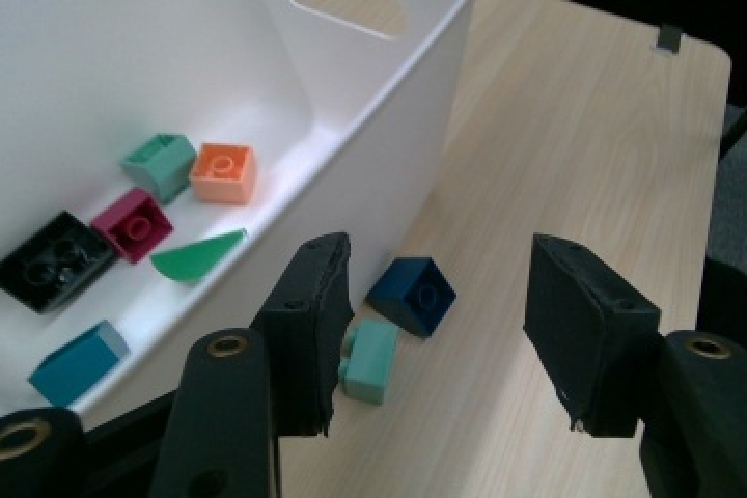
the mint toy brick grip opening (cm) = 2.1
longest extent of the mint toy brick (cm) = 4.0
